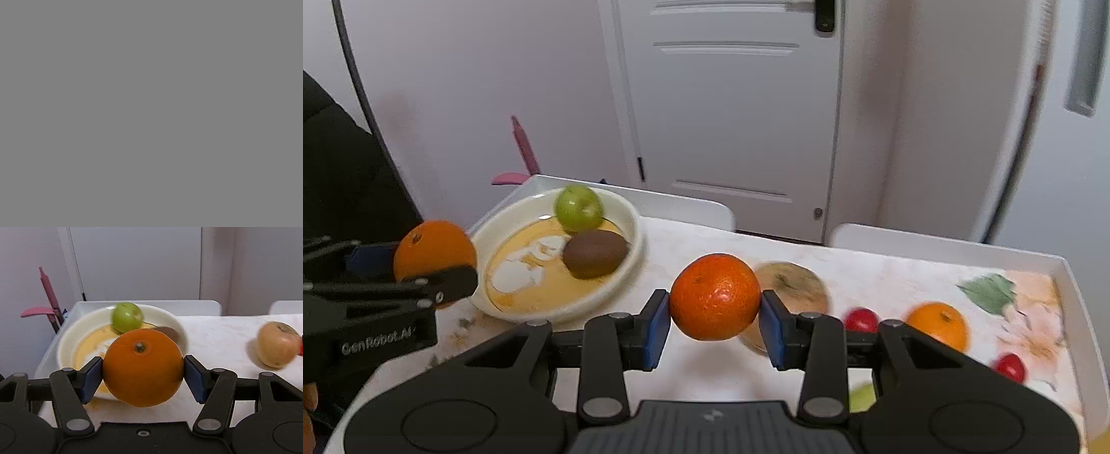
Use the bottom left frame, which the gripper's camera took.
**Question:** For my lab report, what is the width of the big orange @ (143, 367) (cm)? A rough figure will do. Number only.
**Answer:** 5

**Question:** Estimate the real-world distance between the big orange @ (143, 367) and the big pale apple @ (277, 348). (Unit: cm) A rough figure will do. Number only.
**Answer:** 23

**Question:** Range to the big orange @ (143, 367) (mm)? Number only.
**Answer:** 125

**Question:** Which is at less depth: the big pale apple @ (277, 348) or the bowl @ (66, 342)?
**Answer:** big pale apple

